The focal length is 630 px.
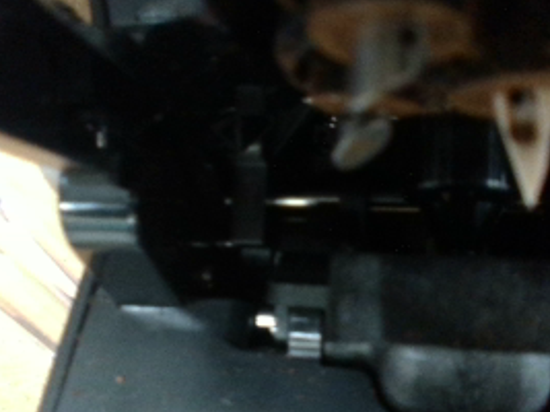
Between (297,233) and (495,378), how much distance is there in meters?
0.038

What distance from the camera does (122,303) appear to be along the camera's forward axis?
0.098 meters

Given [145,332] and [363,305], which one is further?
[145,332]

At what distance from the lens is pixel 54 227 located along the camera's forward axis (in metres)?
0.148

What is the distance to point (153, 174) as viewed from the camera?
3.20 inches

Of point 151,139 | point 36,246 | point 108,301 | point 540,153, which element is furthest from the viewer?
point 36,246

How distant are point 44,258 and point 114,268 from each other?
65 mm

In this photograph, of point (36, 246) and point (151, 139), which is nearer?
point (151, 139)

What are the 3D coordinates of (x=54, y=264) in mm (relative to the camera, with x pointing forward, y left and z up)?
(150, 52, -14)

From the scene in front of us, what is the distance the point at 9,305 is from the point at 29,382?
257 mm

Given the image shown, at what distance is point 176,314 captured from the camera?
97mm

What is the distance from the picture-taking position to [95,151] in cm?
6.8

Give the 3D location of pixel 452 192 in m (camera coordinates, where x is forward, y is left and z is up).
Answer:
(0.086, -0.024, 0.002)

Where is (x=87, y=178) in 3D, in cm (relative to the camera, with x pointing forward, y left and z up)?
(7.5, 2.2, 0.3)

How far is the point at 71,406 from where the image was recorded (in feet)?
0.298

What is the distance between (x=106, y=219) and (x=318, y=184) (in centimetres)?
4.0

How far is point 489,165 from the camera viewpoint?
0.086 m

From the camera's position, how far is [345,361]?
0.291ft

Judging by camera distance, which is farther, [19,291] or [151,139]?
[19,291]

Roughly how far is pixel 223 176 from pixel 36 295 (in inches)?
3.12

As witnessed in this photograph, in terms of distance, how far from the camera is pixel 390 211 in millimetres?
105

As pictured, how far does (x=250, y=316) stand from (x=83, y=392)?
1.03 inches

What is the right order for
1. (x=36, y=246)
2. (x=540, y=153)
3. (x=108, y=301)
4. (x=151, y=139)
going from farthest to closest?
(x=36, y=246) → (x=108, y=301) → (x=151, y=139) → (x=540, y=153)
